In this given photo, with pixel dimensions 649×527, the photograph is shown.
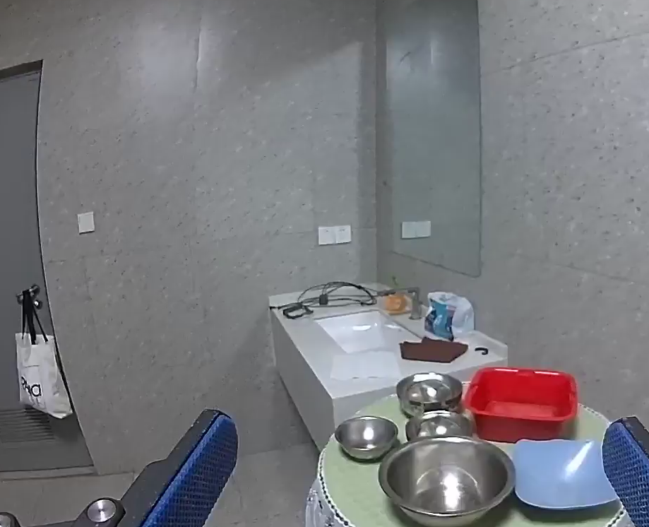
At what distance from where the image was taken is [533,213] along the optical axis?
1.191 metres

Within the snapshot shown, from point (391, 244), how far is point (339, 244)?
0.891 feet

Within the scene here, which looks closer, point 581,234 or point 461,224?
point 581,234

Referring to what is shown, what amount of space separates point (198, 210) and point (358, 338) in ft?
3.242

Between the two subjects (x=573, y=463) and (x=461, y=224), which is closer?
(x=573, y=463)

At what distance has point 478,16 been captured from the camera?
1288 millimetres

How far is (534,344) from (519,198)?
0.468m

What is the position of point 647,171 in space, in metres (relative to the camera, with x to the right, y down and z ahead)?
(0.713, -0.225, 0.775)

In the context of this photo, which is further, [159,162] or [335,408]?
[159,162]

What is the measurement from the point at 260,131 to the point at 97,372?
146.9cm

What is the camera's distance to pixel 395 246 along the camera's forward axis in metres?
2.191

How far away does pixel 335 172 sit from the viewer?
221.4 cm

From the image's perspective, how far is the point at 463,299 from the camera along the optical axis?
1.537 metres

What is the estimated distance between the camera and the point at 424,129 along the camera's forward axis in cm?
177.2

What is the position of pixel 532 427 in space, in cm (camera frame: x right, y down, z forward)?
(39.2, 31.8, 72.9)

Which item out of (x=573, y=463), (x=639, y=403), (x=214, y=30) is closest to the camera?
(x=573, y=463)

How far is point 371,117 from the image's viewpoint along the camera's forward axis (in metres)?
2.213

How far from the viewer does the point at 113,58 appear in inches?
71.14

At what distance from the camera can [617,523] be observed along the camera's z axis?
0.463 meters

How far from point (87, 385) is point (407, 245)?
1.817m

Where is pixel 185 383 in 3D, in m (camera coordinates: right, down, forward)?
(-0.747, 0.604, 2.154)

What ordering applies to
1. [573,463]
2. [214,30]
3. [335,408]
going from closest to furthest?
[573,463] < [335,408] < [214,30]

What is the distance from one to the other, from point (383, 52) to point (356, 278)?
1210mm
